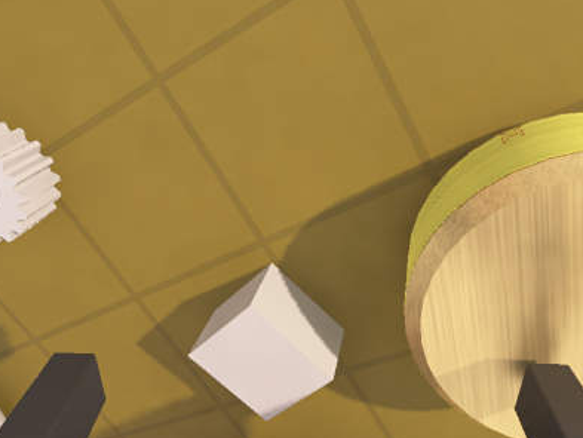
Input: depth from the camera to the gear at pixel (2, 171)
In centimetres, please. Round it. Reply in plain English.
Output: 16 cm, roughly.
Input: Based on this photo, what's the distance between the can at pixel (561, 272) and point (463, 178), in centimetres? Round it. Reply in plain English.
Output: The distance is about 3 cm.
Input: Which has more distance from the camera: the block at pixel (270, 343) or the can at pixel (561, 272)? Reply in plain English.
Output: That's the block.
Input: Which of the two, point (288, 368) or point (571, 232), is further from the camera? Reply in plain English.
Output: Point (288, 368) is the farther one.
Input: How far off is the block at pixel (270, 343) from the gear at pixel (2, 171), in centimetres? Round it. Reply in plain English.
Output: approx 9 cm
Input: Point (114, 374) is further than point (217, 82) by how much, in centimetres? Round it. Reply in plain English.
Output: Approximately 6 cm.
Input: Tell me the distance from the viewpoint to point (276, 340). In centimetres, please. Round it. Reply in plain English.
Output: Around 15 cm.
